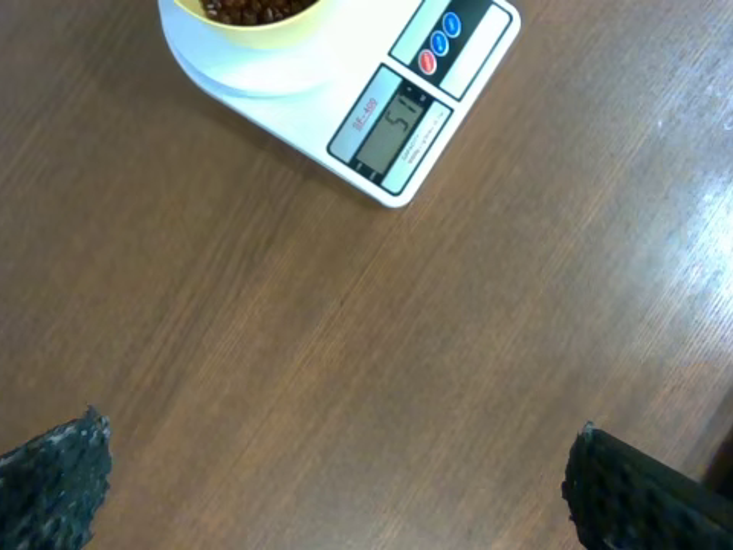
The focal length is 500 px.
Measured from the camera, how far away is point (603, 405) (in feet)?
1.047

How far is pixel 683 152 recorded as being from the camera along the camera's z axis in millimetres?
330

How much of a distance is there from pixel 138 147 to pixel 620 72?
1.087ft

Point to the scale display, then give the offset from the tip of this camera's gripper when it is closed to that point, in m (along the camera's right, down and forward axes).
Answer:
(388, 130), offset (0.019, -0.125, 0.221)

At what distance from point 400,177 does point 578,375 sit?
0.169 m

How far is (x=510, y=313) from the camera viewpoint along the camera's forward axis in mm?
324

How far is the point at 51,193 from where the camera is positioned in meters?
0.338

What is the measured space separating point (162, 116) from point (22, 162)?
107 millimetres

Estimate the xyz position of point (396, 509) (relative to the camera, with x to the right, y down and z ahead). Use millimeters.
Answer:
(19, 150, 317)

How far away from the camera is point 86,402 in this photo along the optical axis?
0.326 meters

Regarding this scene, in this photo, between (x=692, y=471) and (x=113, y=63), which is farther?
(x=113, y=63)

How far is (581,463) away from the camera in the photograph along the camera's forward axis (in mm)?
99

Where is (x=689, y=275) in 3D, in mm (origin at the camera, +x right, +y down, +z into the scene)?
(206, 0, 324)

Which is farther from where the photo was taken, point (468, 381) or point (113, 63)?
point (113, 63)

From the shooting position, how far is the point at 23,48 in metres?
0.346

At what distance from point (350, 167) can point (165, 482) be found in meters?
0.239

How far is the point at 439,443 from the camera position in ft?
1.048
